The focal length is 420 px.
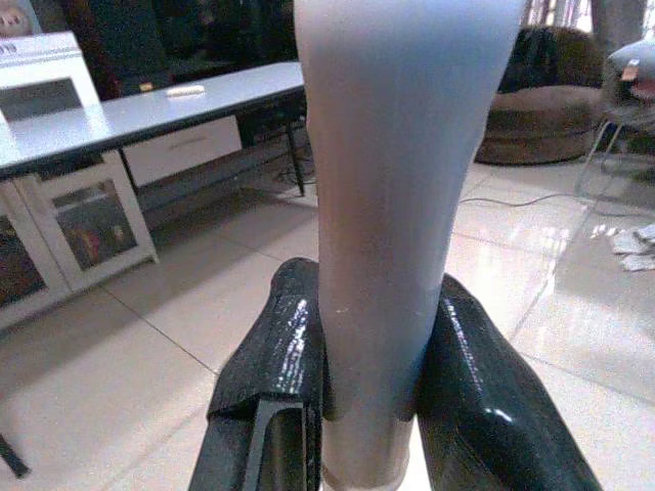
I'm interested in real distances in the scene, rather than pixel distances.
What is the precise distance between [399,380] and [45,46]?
5.126ft

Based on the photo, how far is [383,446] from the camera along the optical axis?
0.268ft

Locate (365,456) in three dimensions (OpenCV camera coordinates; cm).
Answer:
(0.7, 4.2, 8.3)

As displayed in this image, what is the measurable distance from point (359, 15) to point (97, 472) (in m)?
1.09

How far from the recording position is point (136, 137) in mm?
901

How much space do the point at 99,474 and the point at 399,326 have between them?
1063 mm

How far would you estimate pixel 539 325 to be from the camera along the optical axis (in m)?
1.08

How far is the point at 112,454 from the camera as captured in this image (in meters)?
0.91

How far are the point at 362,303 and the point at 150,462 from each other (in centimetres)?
101.8

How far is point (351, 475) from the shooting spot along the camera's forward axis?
8.8 centimetres

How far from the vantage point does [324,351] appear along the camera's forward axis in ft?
0.23

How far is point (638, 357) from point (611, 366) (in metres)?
0.07

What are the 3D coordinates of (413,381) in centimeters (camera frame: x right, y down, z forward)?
(1.4, 2.3, 7.2)

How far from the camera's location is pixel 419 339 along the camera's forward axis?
2.63 inches

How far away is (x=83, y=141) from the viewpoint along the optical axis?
2.790 feet

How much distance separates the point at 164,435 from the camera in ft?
3.08

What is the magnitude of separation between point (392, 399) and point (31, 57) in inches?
61.20

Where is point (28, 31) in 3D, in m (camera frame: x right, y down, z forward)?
(-0.981, -0.695, 1.355)
